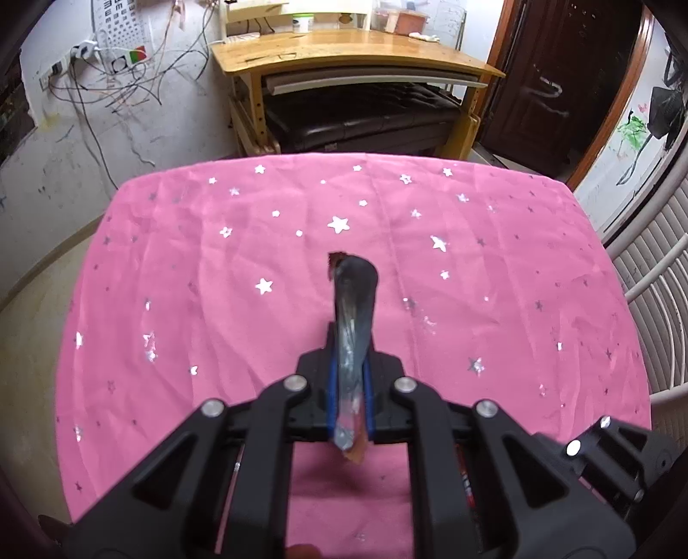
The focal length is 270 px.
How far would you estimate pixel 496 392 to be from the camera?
135mm

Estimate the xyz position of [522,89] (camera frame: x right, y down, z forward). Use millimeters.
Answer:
(1189, -1240, 1182)

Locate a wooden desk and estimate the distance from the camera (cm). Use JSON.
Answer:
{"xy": [357, 47], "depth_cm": 61.0}

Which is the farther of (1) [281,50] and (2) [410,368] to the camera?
(1) [281,50]

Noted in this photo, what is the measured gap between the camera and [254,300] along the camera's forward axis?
6.20 inches

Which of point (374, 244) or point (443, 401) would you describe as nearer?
point (443, 401)

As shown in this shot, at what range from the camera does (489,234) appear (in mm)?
203

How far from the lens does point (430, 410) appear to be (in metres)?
0.066

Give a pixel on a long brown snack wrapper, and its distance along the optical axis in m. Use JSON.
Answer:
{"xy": [354, 310], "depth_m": 0.095}

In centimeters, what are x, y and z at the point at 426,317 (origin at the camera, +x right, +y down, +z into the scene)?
(4.9, 2.9, 16.0)

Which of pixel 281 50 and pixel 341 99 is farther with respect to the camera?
pixel 341 99

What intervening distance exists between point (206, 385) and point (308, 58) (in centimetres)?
71.3

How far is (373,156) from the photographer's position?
241 mm

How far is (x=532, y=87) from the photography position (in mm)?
1131

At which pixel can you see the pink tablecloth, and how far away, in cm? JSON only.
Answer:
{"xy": [215, 275], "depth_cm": 16.4}

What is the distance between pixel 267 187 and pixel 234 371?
149 mm

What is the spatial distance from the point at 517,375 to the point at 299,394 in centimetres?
14.8

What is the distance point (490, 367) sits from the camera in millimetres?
144

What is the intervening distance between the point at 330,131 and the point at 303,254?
29.65 inches

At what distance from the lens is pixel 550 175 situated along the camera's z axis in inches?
65.84
